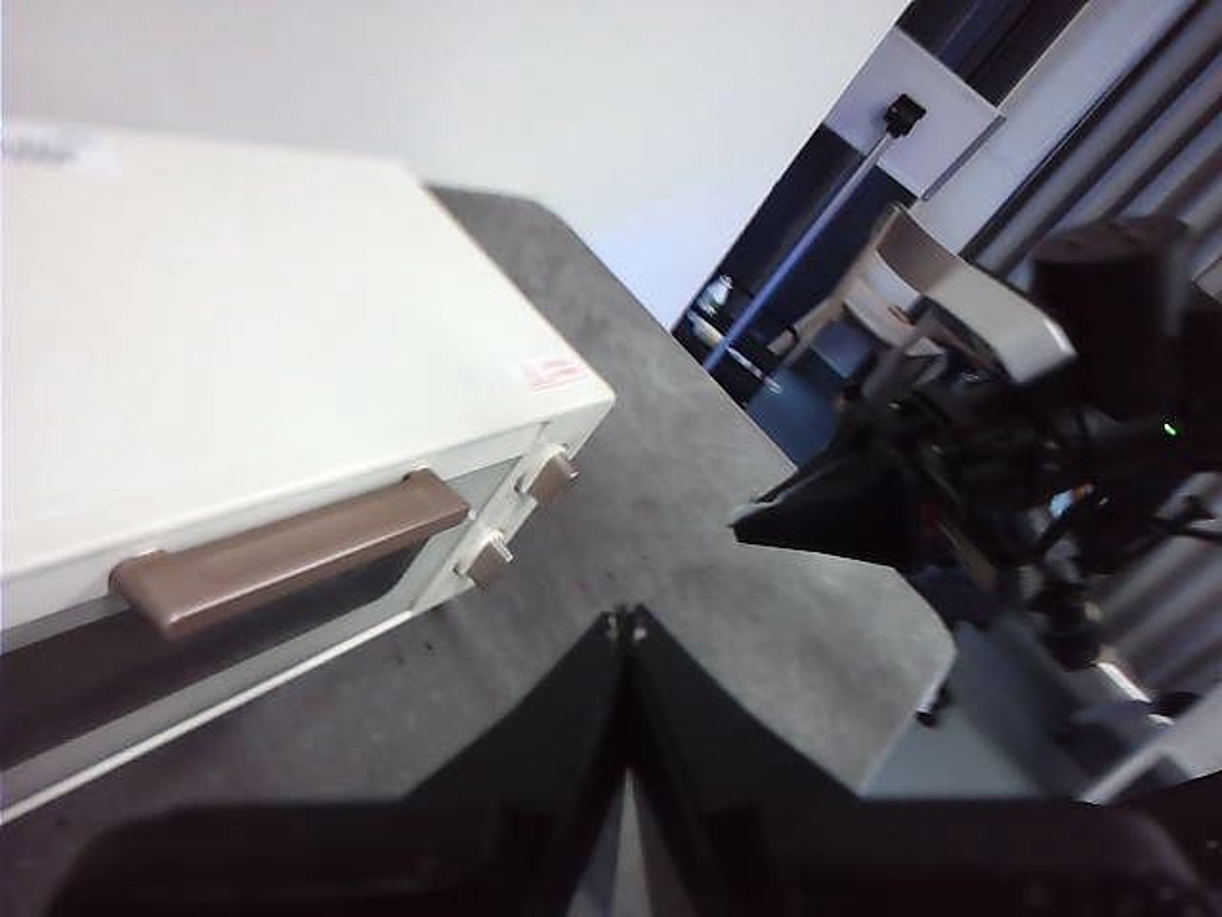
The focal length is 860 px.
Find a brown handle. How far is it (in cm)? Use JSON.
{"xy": [197, 587], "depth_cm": 26.3}
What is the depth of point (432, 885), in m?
0.05
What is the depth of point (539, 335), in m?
0.47
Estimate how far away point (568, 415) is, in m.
0.44
